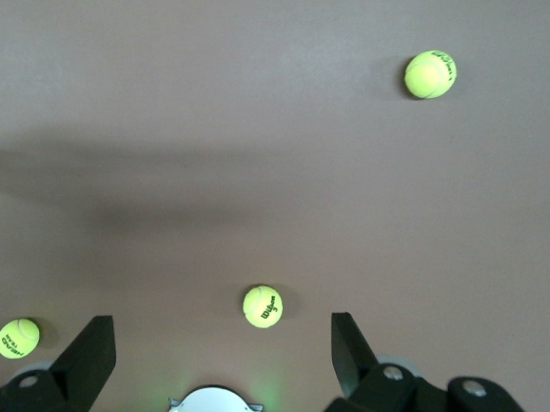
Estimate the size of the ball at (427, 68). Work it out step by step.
Physical size ≈ 6.4 cm
Endpoints: (420, 54), (440, 94)
Size in the image = sqrt((440 - 420)^2 + (94 - 54)^2) = 45 px
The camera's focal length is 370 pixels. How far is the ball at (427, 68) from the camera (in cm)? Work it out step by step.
Distance = focal length * physical size / size in the image = 370 * 6.4 / 45 = 52.6 cm
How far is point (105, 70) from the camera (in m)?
0.59
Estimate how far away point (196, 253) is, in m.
0.66
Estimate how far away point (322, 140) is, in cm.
59.8
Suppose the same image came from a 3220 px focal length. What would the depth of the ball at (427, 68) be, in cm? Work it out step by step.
Distance = focal length * physical size / size in the image = 3220 * 6.4 / 45 = 458.0 cm
